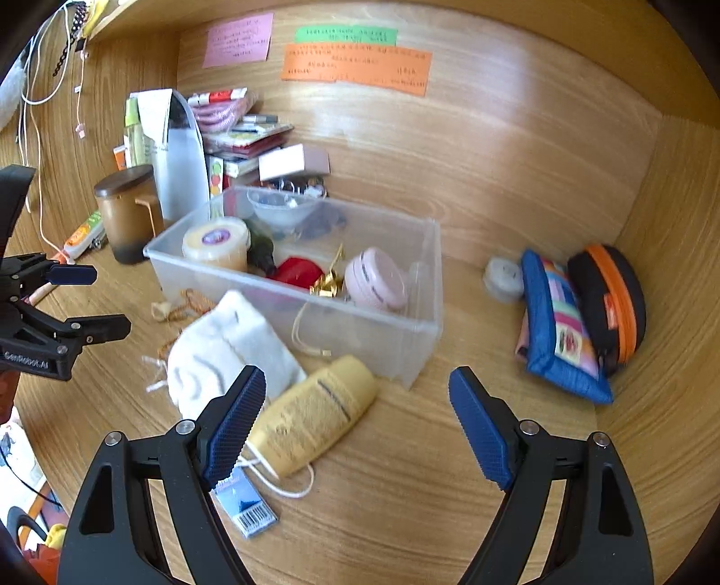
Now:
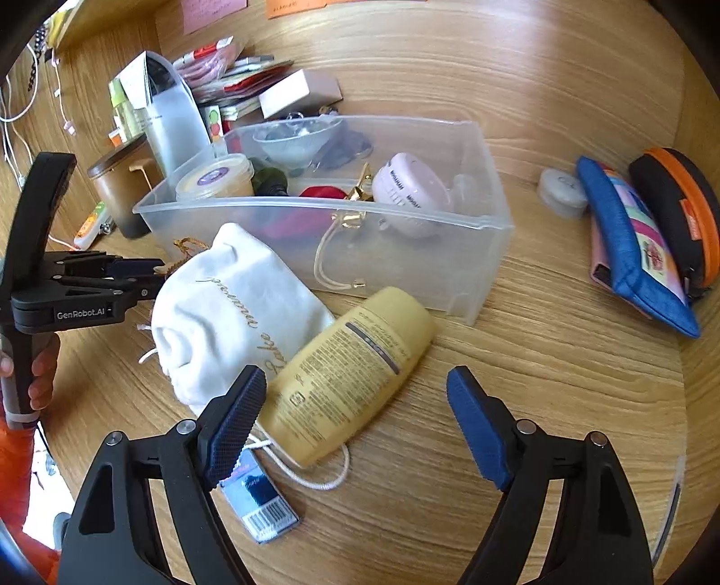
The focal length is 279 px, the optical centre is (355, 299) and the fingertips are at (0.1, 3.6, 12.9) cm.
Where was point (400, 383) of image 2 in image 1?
[350, 427]
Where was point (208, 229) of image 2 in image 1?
[210, 285]
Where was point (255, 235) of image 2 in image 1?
[252, 302]
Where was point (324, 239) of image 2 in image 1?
[302, 311]
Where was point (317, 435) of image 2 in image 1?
[293, 457]
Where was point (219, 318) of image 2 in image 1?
[226, 367]
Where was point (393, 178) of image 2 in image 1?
[362, 271]
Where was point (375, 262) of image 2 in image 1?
[339, 332]
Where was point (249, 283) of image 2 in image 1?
[249, 344]
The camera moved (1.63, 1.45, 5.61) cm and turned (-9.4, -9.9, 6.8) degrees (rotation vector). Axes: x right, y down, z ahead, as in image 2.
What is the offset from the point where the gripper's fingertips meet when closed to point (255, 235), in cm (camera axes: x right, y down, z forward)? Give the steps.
In image 1: (252, 302)
Lens distortion: small
Without the rotation = (252, 302) rotated by (9.4, 9.9, -6.8) degrees = (302, 266)
Shift in x = 302 - 255 = 47 px
Pixels from centre = 302 - 355 = -53 px
Depth = (focal length * move right - pixels from centre * move ahead) / shift = (279 * 1.63 - (-53) * 5.61) / 47 = (454.77 - (-297.33)) / 47 = 752.1 / 47 = 16.0 cm
Right of the camera: about -6.1 cm
Down from the camera: about -3.9 cm
Offset = (right, down, depth) - fingertips = (-6.1, -3.9, 16.0) - (0.1, 3.6, 12.9) = (-6.2, -7.5, 3.1) cm
Between the fingers? no
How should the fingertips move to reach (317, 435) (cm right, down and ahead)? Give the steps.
In image 1: (293, 457)
Lens distortion: too large to triangulate
Depth: about 11.0 cm
Right of the camera: about -1.6 cm
Down from the camera: about 5.9 cm
Offset = (right, down, depth) - fingertips = (-1.6, 5.9, 11.0) - (0.1, 3.6, 12.9) = (-1.7, 2.3, -1.9) cm
Between the fingers? maybe
